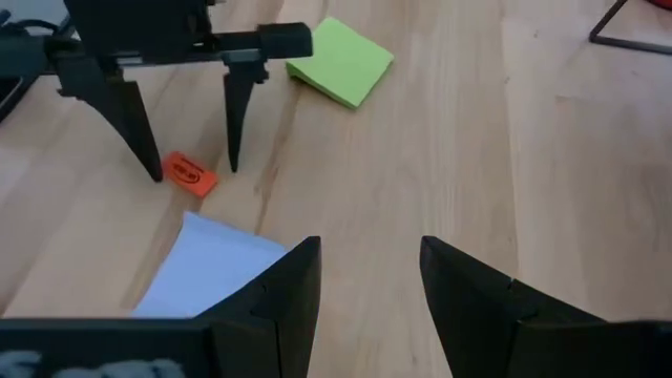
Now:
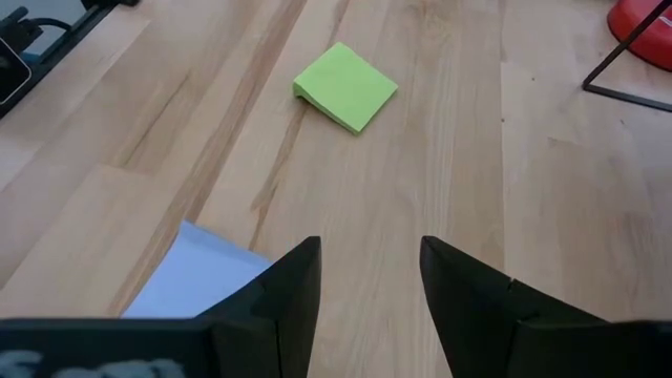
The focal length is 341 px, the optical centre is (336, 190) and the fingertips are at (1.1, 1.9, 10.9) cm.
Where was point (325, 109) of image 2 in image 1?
[321, 87]
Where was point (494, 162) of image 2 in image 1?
[499, 124]
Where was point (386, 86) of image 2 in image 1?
[382, 58]
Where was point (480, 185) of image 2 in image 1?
[486, 150]
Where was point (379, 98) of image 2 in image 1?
[376, 70]
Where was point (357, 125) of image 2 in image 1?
[355, 100]
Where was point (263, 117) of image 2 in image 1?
[258, 100]
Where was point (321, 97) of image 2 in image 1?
[316, 75]
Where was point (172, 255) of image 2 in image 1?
[179, 246]
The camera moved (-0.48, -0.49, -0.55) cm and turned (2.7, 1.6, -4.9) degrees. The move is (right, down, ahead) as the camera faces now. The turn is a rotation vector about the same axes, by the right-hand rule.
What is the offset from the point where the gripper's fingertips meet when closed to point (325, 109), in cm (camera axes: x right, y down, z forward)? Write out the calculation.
In image 1: (321, 87)
Lens distortion: small
With the camera's turn undone = (321, 87) rotated by (-2.7, -1.6, 4.9) degrees = (320, 103)
Parallax in y = 103 − 109 = -6 px, too small to triangulate
Estimated depth ≈ 30.5 cm
Right of the camera = (x − centre x) × depth / focal length = (325 − 336) × 30.5 / 341 = -1.0 cm
Down from the camera = (y − centre y) × depth / focal length = (109 − 190) × 30.5 / 341 = -7.2 cm
Offset = (right, down, depth) − fingertips = (-1.0, -7.2, 30.5) − (1.1, 1.9, 10.9) = (-2.1, -9.1, 19.6) cm
Between the fingers? no
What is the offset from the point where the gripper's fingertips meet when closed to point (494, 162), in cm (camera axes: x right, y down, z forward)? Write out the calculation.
In image 1: (499, 124)
Lens distortion: small
With the camera's turn undone = (499, 124) rotated by (-2.7, -1.6, 4.9) degrees = (491, 155)
Parallax in y = 155 − 162 = -7 px, too small to triangulate
Estimated depth ≈ 31.0 cm
Right of the camera = (x − centre x) × depth / focal length = (494 − 336) × 31.0 / 341 = 14.4 cm
Down from the camera = (y − centre y) × depth / focal length = (162 − 190) × 31.0 / 341 = -2.5 cm
Offset = (right, down, depth) − fingertips = (14.4, -2.5, 31.0) − (1.1, 1.9, 10.9) = (13.3, -4.4, 20.1) cm
Between the fingers? no
